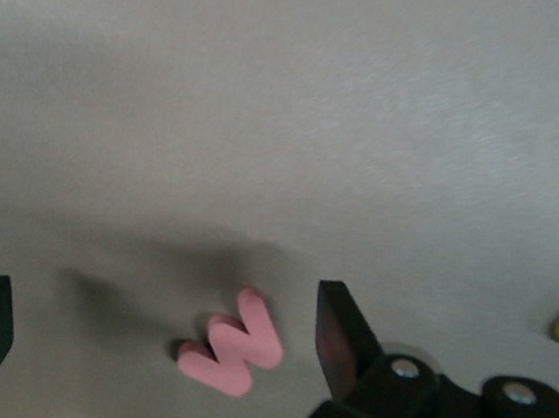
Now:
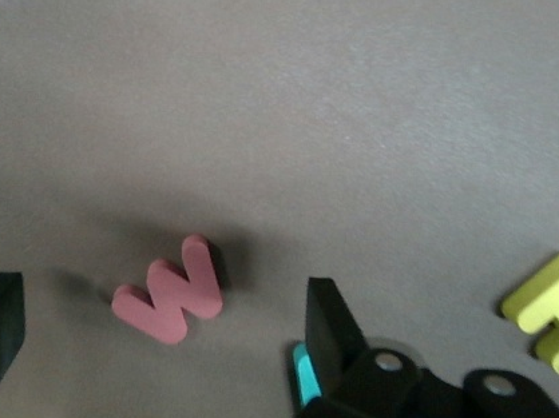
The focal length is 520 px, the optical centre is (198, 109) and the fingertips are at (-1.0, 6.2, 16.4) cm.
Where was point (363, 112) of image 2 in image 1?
[391, 153]
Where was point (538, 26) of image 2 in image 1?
[553, 57]
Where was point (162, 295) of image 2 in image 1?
[225, 350]
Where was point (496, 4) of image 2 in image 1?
[510, 41]
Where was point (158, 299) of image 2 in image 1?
[221, 353]
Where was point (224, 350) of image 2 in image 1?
[288, 399]
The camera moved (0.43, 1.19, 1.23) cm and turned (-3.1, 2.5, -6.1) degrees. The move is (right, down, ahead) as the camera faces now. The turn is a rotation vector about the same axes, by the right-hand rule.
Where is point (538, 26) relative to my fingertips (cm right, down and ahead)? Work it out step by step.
In image 1: (553, 57)
Lens distortion: small
Without the rotation = (553, 57) rotated by (3.1, -2.5, 6.1) degrees = (527, 66)
Disparity in y = 66 − 26 = 40 px
Pixels from centre = 66 − 109 = -43 px
Depth = (focal length × move down − pixels from centre × move ahead) / disparity = (520 × 1.19 − (-43) × 1.23) / 40 = (618.8 − (-52.89)) / 40 = 671.69 / 40 = 16.8 cm
Right of the camera = (x − centre x) × depth / focal length = (538 − 198) × 16.8 / 520 = 11.0 cm
Down from the camera = (y − centre y) × depth / focal length = (26 − 109) × 16.8 / 520 = -2.7 cm
Offset = (right, down, depth) − fingertips = (11.0, -2.7, 16.8) − (-1.0, 6.2, 16.4) = (12.0, -8.9, 0.4) cm
If I closed now, would that point be between the fingertips? no
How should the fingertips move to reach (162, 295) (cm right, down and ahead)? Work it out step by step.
In image 1: (225, 350)
Lens distortion: small
Without the rotation = (225, 350) rotated by (3.1, -2.5, 6.1) degrees = (178, 317)
Disparity in y = 317 − 295 = 22 px
Pixels from centre = 317 − 109 = 208 px
Depth = (focal length × move down − pixels from centre × move ahead) / disparity = (520 × 1.19 − 208 × 1.23) / 22 = (618.8 − 255.84) / 22 = 362.96 / 22 = 16.5 cm
Right of the camera = (x − centre x) × depth / focal length = (162 − 198) × 16.5 / 520 = -1.1 cm
Down from the camera = (y − centre y) × depth / focal length = (295 − 109) × 16.5 / 520 = 5.9 cm
Offset = (right, down, depth) − fingertips = (-1.1, 5.9, 16.5) − (-1.0, 6.2, 16.4) = (-0.1, -0.3, 0.1) cm
If I closed now, would that point be between the fingertips? yes
